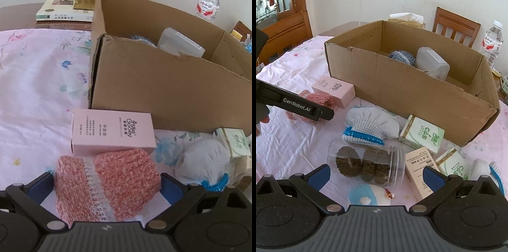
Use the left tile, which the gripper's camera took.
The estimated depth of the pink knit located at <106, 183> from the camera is 121 millimeters.
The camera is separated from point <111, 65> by 129 millimeters.
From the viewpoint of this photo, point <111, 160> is 135 millimeters away.
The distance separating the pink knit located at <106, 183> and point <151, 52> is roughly 103 millimeters.
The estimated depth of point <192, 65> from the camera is 130 millimeters.
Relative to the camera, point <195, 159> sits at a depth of 160 millimeters.
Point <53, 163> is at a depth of 154 millimeters.
